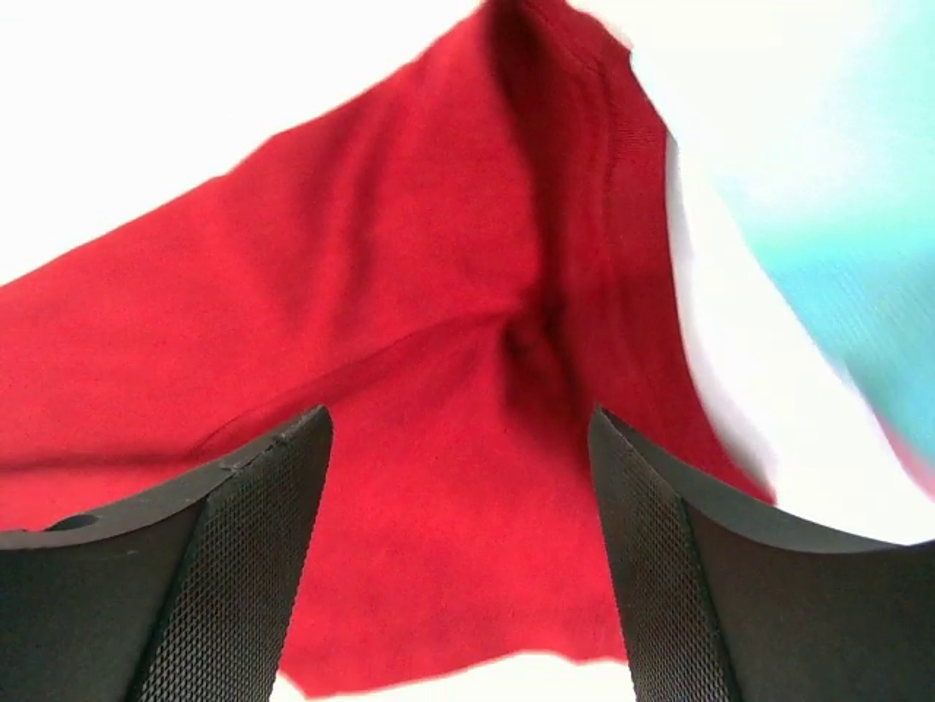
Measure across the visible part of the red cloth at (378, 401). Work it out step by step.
Actual span: about 23.2 cm
Edge pixels: (240, 165), (523, 648)
Span in the image = sqrt((523 - 240)^2 + (648 - 165)^2) = 560 px
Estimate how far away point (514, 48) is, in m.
0.17
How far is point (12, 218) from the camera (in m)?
0.31
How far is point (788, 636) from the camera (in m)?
0.06
